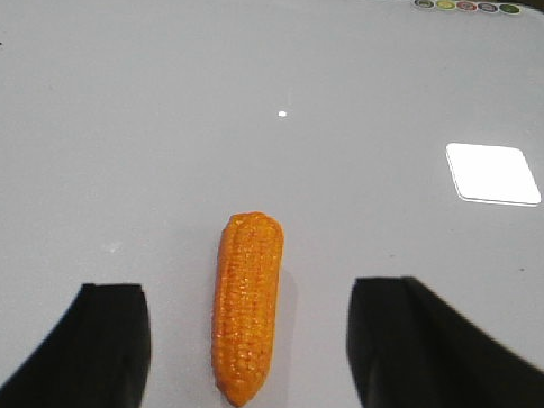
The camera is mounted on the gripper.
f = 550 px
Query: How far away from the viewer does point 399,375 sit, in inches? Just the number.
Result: 3.5
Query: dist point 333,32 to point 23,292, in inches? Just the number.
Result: 18.8
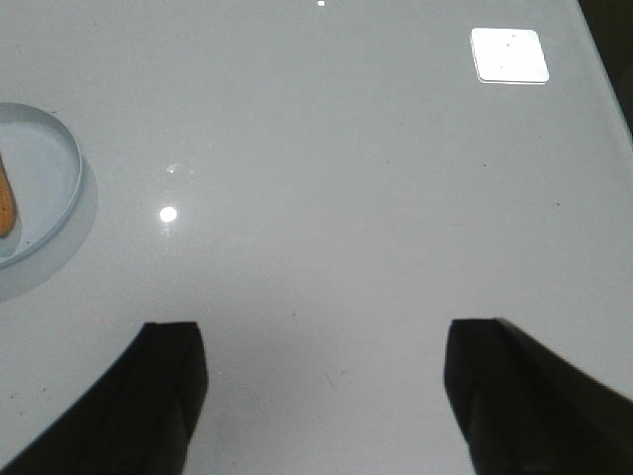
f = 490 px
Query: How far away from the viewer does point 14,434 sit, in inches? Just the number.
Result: 14.2
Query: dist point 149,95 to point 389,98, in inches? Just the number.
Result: 10.1
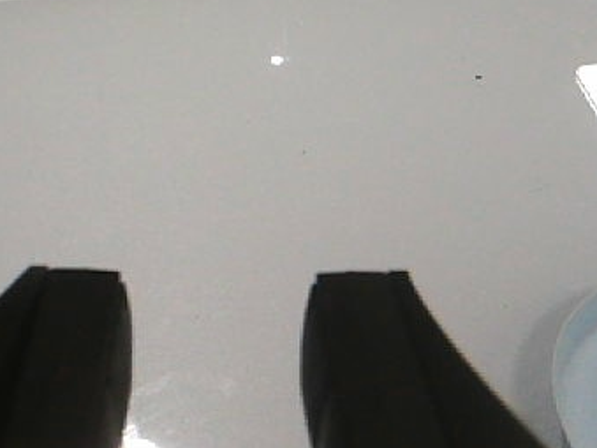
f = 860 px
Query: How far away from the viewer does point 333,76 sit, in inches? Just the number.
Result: 27.5
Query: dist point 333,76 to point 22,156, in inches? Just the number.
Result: 10.0
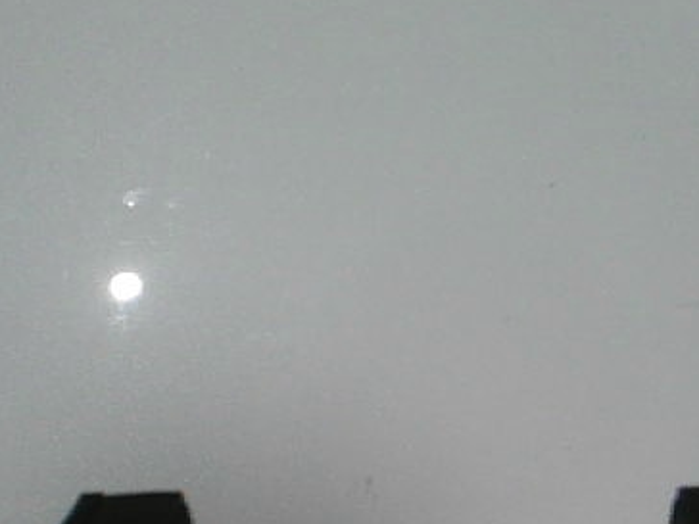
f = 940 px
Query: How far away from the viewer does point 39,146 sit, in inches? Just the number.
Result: 19.9
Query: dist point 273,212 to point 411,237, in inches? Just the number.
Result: 2.8
